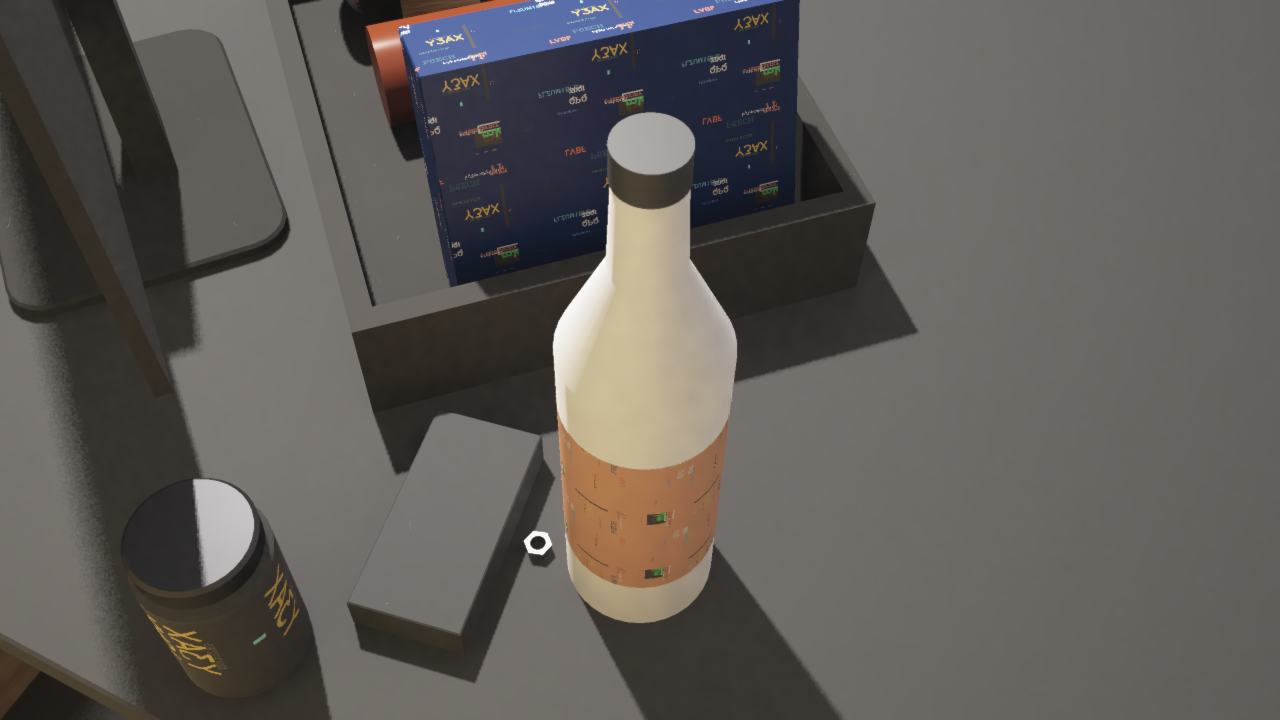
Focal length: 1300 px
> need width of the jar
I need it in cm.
Roughly 6.2 centimetres
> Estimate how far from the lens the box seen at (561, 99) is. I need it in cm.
Roughly 67.3 centimetres
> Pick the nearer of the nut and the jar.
The jar
